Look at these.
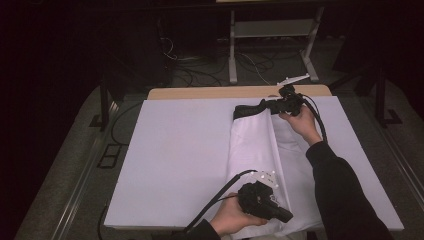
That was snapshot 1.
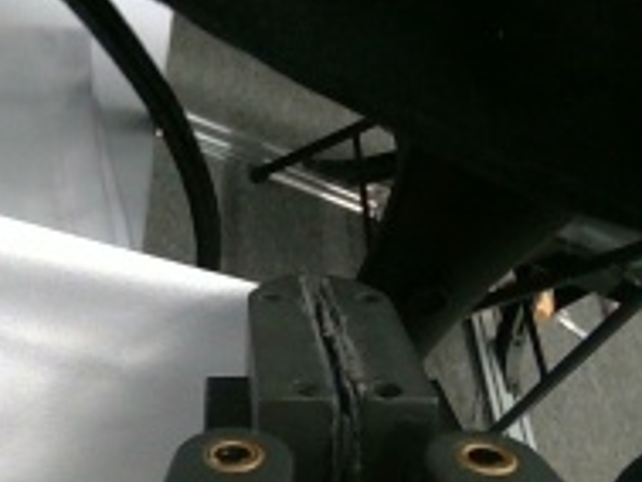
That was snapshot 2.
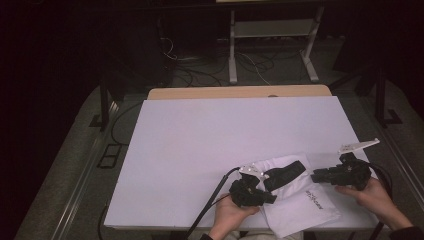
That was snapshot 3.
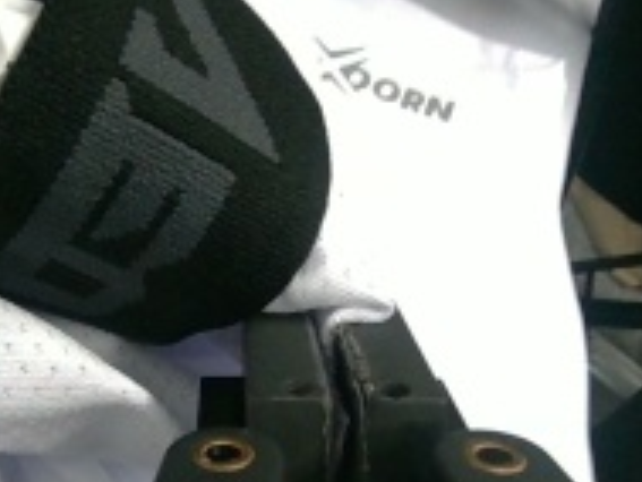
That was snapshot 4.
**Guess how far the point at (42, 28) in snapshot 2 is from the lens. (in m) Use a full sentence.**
The depth at the point at (42, 28) in snapshot 2 is 0.246 m.

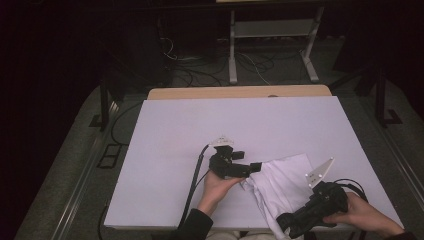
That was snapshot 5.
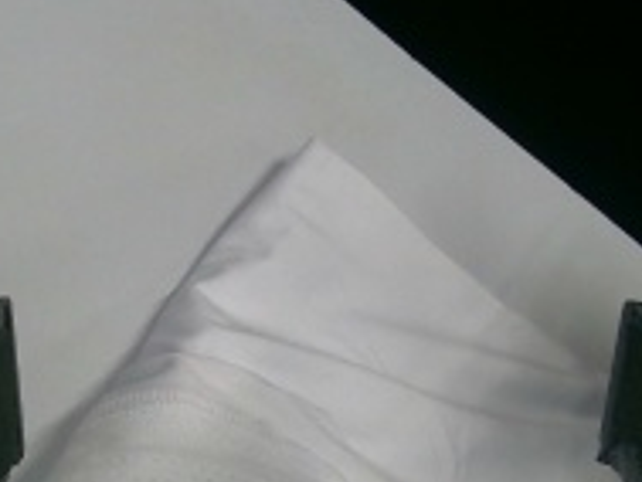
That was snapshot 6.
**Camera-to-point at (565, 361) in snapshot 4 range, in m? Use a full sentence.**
By my estimate, the point at (565, 361) in snapshot 4 is 0.188 m from the camera.

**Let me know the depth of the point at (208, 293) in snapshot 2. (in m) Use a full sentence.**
Relative to the camera, the point at (208, 293) in snapshot 2 sits at a depth of 0.158 m.

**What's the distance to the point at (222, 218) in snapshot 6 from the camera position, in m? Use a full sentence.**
Relative to the camera, the point at (222, 218) in snapshot 6 sits at a depth of 0.246 m.

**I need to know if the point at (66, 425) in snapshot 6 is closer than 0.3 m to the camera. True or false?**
true

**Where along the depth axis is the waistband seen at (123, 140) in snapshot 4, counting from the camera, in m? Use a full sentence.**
Along the camera's viewing axis, the waistband seen at (123, 140) in snapshot 4 is 0.080 m out.

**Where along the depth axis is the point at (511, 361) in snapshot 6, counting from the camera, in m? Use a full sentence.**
Seen from the camera, the point at (511, 361) in snapshot 6 lies at a depth of 0.281 m.

